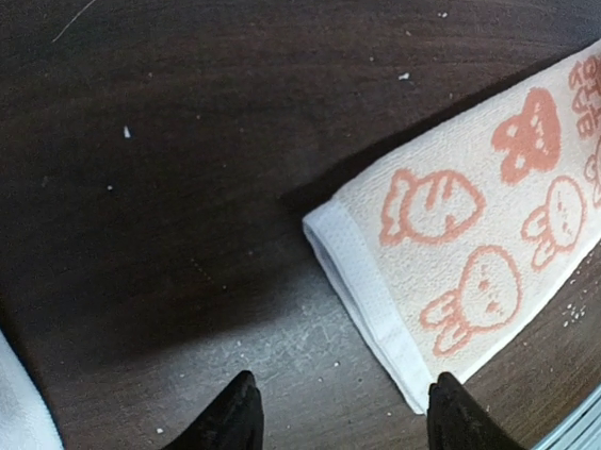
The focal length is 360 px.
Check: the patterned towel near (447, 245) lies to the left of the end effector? no
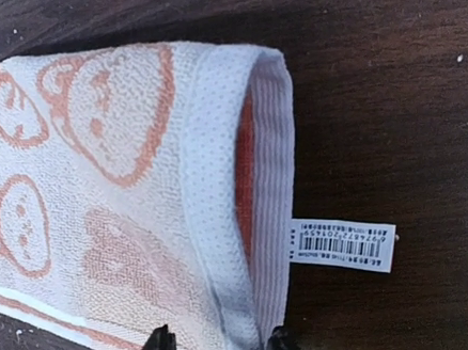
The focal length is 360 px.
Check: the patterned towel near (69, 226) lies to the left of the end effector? yes
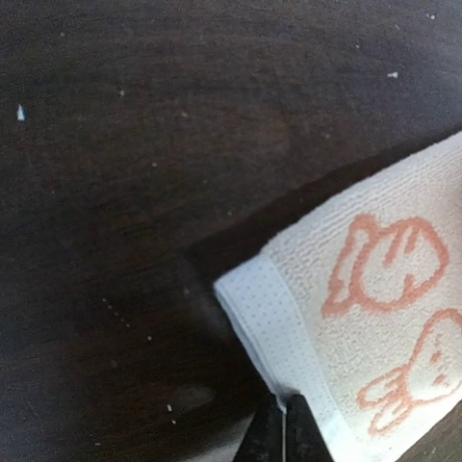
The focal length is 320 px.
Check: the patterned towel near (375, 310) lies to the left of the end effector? no
